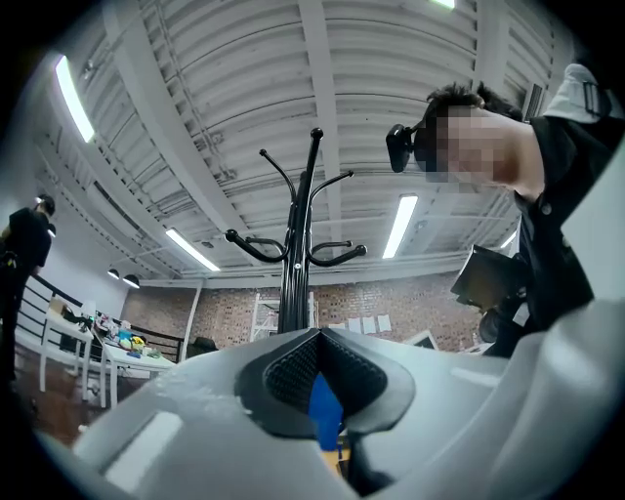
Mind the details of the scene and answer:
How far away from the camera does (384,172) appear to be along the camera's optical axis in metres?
1.633

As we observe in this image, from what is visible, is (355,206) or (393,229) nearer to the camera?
(393,229)

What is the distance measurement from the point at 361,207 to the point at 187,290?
4.850m

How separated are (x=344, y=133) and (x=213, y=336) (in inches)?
169.33

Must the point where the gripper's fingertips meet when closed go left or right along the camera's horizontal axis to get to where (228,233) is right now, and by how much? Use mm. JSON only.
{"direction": "left", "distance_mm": 156}

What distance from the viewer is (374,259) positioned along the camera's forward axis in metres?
2.714

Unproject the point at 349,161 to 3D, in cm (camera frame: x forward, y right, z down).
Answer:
(154.3, 34.9, -110.8)

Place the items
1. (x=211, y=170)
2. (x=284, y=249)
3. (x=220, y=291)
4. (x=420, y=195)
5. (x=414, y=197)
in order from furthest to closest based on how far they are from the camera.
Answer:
(x=220, y=291) → (x=420, y=195) → (x=211, y=170) → (x=414, y=197) → (x=284, y=249)

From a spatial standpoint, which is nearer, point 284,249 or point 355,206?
point 284,249

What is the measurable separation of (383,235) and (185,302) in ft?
16.962

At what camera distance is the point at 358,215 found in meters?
2.239

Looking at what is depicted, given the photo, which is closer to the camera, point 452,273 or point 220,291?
point 452,273

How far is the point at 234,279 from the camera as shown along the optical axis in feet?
10.975

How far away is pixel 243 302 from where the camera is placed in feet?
9.908

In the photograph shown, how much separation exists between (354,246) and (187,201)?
123.86 inches

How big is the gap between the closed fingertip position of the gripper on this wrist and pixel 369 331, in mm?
2854

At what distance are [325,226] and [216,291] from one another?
3168mm

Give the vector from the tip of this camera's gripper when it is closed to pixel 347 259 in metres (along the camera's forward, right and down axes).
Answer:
(0.155, 0.043, -0.046)

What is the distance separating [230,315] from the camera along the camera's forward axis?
9.405 feet

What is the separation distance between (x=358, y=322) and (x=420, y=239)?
6.446ft

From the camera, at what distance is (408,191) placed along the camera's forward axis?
1841 millimetres

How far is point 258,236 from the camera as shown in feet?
8.755

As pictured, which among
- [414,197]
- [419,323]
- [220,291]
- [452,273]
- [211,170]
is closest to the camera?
[414,197]

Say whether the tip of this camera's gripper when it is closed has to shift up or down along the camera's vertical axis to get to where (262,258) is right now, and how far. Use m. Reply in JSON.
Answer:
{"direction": "up", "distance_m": 0.048}

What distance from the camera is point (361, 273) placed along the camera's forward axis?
3.052 meters

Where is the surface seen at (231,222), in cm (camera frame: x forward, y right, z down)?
(201.6, -133.0, -50.7)

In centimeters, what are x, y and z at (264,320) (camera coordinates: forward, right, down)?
(270.6, -110.8, 131.2)
